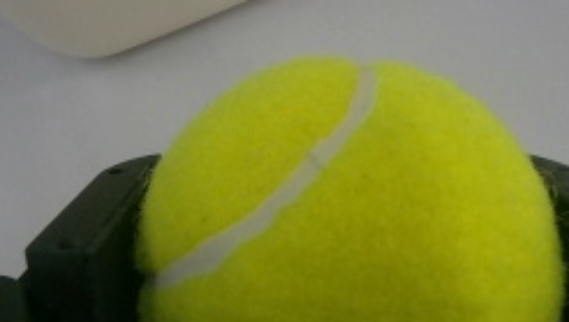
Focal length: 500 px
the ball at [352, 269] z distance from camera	5.4 cm.
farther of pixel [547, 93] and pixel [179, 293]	Pixel [547, 93].
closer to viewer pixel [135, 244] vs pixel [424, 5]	Pixel [135, 244].
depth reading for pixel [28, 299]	6.9 cm.
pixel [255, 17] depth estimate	21.4 cm.
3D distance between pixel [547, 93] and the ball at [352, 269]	16.5 cm.
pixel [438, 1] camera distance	20.4 cm.
